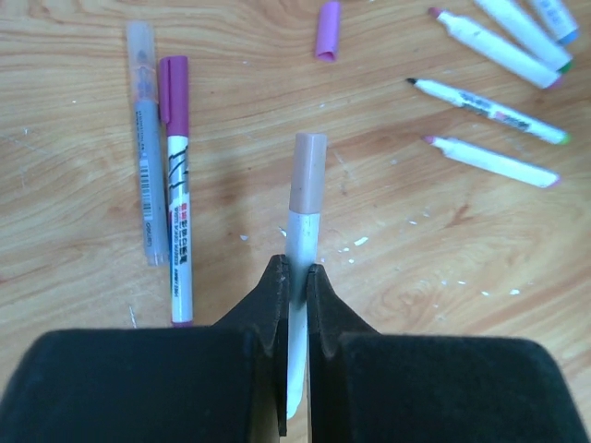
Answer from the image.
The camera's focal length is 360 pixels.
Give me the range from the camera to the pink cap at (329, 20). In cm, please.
It's 20.3 cm away.

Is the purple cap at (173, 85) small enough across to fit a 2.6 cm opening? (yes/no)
Yes.

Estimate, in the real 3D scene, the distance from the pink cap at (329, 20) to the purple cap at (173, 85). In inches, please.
Roughly 3.8 in.

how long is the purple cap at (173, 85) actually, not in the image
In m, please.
It comes to about 0.039 m.

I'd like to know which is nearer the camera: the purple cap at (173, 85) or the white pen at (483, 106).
Should be the purple cap.

